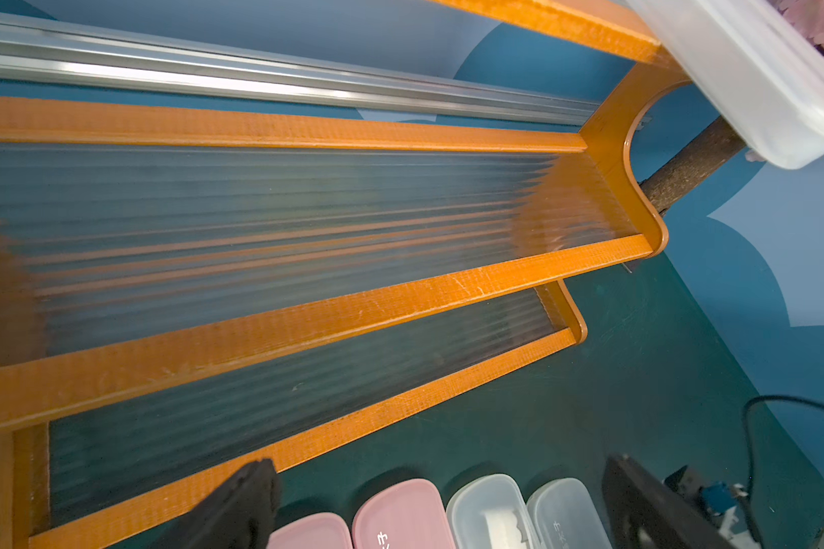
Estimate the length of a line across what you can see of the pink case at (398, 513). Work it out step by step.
Actual span ≈ 7.2 cm
Edges: (356, 513), (445, 513)
Span in the image = 445 − 356 = 89 px
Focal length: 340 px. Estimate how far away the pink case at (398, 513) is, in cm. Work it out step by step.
Distance from the camera = focal length × actual span / span in the image = 340 × 7.2 / 89 = 27.5 cm
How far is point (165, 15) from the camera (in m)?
0.294
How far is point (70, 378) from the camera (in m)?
0.122
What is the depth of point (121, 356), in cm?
13.1
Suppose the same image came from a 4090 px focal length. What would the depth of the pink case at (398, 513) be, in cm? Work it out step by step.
Distance from the camera = focal length × actual span / span in the image = 4090 × 7.2 / 89 = 330.9 cm
